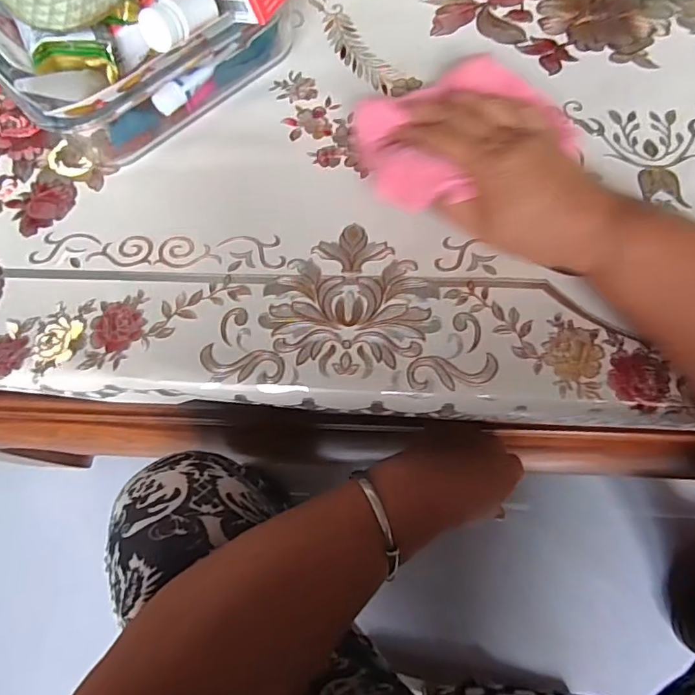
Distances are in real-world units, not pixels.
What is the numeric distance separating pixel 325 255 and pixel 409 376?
3.93 inches

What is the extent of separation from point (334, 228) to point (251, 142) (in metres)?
0.104

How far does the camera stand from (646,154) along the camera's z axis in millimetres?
346

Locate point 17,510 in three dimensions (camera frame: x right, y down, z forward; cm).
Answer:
(-61.9, 30.0, 96.0)

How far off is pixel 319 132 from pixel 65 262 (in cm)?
20.8

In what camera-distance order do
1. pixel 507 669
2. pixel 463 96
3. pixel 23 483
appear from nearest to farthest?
pixel 463 96 → pixel 507 669 → pixel 23 483

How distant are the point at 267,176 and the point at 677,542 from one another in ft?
2.578

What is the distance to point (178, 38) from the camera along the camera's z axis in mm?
279

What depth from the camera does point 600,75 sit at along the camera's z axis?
371mm

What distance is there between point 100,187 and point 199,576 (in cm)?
28.0

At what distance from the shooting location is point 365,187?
13.73 inches

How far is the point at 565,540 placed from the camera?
28.23 inches

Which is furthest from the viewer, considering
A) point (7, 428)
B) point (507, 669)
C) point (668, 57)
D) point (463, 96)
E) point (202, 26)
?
point (507, 669)

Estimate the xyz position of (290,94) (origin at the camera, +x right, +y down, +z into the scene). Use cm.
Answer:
(-4.6, -20.4, 38.1)

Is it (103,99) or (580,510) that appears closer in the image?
(103,99)

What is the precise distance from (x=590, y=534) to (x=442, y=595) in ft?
0.717

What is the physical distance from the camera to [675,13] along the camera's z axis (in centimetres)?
38.5

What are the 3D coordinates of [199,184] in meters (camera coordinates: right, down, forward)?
(-0.111, -0.123, 0.361)

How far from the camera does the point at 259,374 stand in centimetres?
30.6

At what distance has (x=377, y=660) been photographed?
39.6cm

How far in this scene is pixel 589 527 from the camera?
27.99 inches

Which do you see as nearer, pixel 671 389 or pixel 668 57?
pixel 671 389
